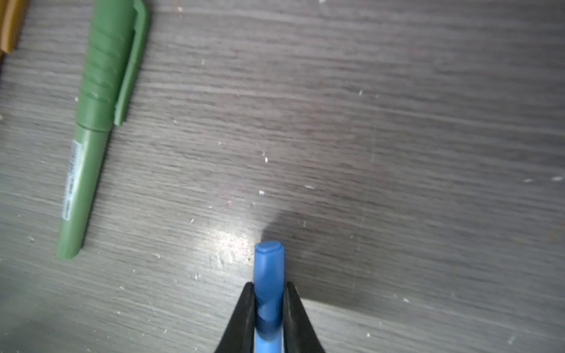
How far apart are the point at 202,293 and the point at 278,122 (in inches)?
3.75

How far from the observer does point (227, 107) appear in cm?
8.5

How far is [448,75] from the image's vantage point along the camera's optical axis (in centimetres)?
6.8

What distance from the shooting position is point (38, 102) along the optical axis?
10.4 centimetres

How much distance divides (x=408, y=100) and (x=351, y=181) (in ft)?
0.110

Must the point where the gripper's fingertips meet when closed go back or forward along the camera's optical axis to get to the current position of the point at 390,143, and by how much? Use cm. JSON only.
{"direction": "back", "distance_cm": 1.9}

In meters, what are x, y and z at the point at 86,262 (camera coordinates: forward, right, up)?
(0.123, -0.114, -0.049)

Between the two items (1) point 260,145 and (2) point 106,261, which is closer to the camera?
(1) point 260,145

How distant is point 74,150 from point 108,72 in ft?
0.128

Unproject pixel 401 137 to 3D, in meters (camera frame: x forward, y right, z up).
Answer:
(0.075, 0.050, 0.015)

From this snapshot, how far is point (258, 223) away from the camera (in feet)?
0.309

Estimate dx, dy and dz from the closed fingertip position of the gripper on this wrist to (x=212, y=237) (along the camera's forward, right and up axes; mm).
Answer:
(6, -28, 22)

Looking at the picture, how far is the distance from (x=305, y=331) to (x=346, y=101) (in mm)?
77

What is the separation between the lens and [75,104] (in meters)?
0.100

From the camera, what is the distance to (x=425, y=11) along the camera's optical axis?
0.065m

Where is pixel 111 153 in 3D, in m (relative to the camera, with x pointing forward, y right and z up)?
(0.102, -0.082, 0.012)

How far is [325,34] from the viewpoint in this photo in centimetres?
7.2

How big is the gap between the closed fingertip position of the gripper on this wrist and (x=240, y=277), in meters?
0.017

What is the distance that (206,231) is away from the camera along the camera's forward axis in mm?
101

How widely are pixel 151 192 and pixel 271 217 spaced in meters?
0.063

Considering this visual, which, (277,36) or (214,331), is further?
(214,331)

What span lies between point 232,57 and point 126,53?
1.76 inches

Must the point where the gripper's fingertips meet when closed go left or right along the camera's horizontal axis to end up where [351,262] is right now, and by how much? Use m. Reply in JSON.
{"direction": "right", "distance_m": 0.038}

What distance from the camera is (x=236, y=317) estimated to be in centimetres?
7.0
